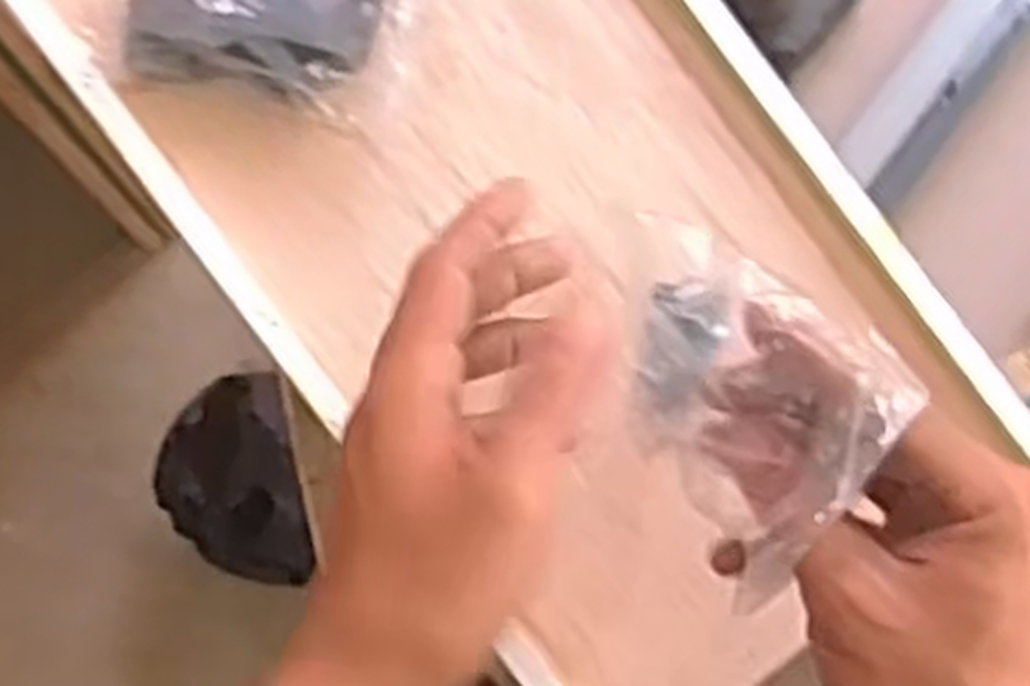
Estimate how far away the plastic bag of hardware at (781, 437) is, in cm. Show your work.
Endpoints: (643, 223), (924, 411)
Real size ≈ 9.7 cm
Apparent size = √((924 − 643)² + (411 − 223)²) = 338 px
Focal length ≈ 1450 px
Depth = focal length × real size / apparent size = 1450 × 9.7 / 338 = 41.6 cm
